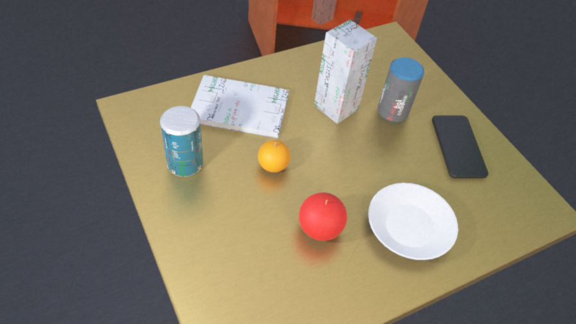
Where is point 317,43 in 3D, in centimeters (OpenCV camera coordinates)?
(6.9, -27.5, 122.7)

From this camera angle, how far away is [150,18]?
8.321 feet

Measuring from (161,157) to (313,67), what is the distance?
1.317 ft

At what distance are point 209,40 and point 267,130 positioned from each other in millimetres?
1562

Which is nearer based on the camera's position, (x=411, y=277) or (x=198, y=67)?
(x=411, y=277)

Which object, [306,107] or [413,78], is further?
[306,107]

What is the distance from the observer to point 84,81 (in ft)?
7.35

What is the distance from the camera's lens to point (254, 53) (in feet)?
8.01

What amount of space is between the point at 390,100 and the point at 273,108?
0.764 feet

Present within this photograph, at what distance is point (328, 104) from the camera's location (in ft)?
3.48

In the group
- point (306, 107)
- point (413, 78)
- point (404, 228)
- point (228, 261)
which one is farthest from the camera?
point (306, 107)

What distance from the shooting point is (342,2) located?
8.714 feet

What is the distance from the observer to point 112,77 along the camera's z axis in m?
2.27

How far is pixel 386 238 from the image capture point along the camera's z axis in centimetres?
90.0

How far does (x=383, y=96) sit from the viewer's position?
1.06m

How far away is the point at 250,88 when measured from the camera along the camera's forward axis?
1097 mm

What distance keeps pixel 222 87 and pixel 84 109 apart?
1.26 meters

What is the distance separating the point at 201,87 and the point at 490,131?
1.974 ft

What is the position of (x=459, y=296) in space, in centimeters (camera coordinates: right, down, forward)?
(57.2, 44.6, 176.2)

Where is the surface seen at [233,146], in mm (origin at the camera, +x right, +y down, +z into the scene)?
(-104, -29, 1014)

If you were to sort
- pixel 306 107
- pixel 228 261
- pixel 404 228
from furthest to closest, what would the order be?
1. pixel 306 107
2. pixel 404 228
3. pixel 228 261

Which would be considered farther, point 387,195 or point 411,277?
point 387,195

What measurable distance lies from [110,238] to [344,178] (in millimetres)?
1093
